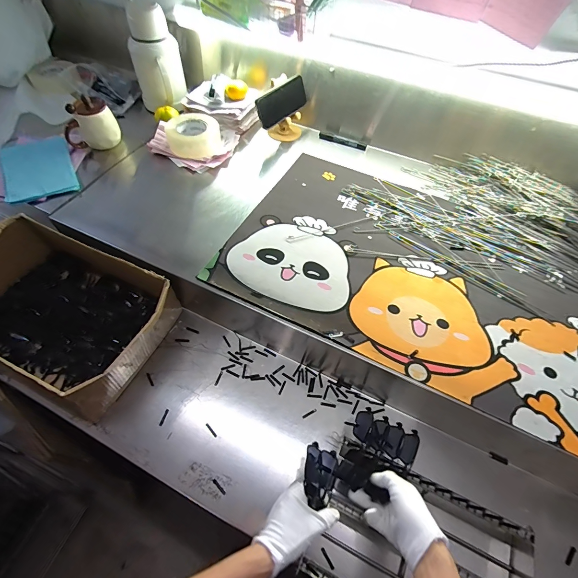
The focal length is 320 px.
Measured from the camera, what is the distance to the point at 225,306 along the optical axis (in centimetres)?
71.9

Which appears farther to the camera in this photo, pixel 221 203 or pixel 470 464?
pixel 221 203

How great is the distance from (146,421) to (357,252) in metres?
0.530

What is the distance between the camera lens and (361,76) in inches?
31.54

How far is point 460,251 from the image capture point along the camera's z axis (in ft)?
2.249

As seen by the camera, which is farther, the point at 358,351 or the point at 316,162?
the point at 316,162

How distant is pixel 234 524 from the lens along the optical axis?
527mm

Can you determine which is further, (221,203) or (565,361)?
(221,203)

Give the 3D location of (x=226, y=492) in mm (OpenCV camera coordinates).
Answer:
(-106, 348, 544)

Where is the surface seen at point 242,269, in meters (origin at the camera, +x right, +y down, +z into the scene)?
(-0.092, -0.039, 0.632)

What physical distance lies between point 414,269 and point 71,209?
0.802 m

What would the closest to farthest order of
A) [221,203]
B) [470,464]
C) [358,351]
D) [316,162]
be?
1. [358,351]
2. [470,464]
3. [221,203]
4. [316,162]

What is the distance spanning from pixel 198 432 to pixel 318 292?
1.126 feet

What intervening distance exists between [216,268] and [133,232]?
58.2cm

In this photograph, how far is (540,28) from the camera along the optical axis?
597mm

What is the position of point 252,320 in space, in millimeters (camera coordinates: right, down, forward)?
(-82, 72, 724)

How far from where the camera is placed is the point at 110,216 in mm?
928

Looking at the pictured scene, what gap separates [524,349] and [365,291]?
292 millimetres

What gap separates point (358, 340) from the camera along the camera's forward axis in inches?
21.91

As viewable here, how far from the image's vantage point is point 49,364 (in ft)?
2.124

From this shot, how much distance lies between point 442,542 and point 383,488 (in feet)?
0.307

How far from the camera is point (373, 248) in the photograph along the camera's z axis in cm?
68.0

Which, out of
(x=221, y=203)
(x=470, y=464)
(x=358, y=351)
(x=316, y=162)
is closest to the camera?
(x=358, y=351)
